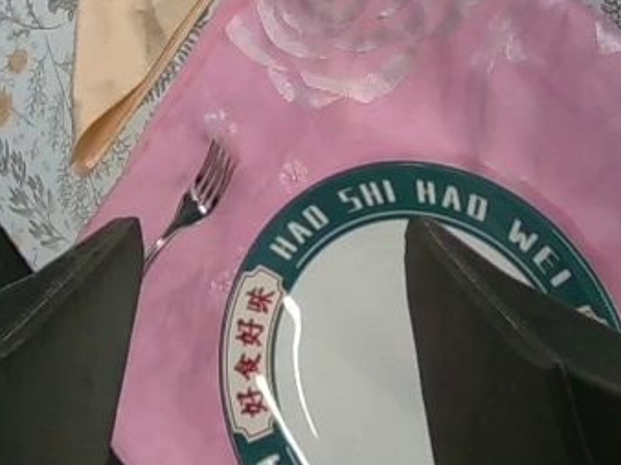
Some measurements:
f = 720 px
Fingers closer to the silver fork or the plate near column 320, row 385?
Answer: plate
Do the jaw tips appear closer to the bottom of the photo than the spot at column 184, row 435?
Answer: no
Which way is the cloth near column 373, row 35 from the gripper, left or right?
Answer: right
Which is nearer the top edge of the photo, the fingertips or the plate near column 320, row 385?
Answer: the fingertips
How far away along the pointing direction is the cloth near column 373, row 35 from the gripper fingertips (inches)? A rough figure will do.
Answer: 8
